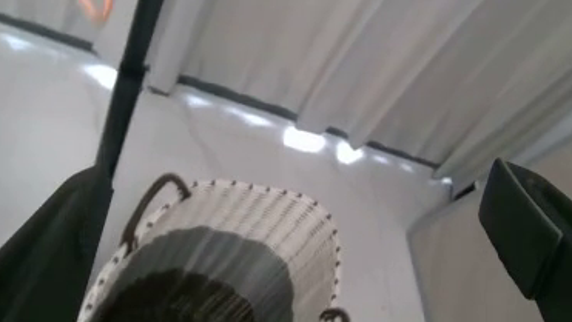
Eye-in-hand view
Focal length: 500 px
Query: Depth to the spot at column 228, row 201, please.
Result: 85cm.
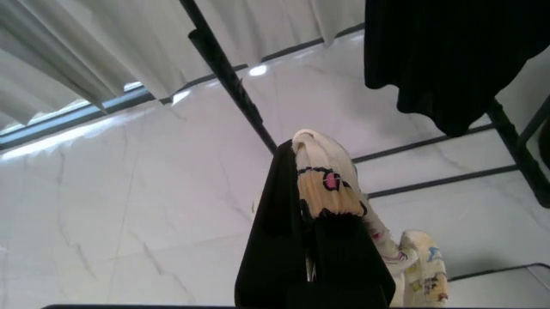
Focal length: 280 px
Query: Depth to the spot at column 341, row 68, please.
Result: 131cm.
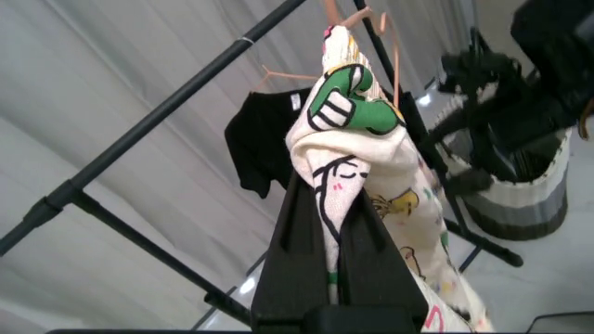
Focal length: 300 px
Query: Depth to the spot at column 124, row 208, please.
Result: 128cm.
